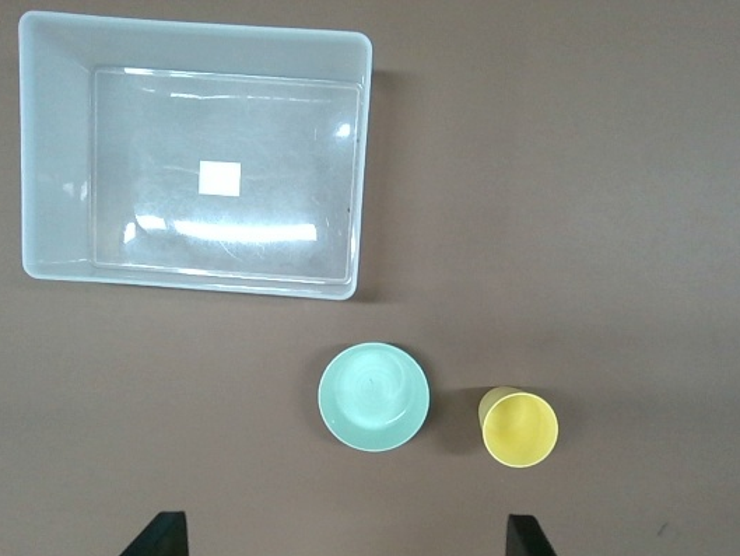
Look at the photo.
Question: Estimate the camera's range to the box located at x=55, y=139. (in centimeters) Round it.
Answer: About 54 centimeters

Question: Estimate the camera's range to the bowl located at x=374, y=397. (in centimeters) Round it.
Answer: About 62 centimeters

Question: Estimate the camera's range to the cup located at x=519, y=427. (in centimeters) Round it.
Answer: About 57 centimeters

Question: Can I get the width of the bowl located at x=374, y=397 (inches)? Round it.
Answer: About 5 inches

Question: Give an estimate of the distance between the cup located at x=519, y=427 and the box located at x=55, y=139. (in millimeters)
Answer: About 558 millimeters

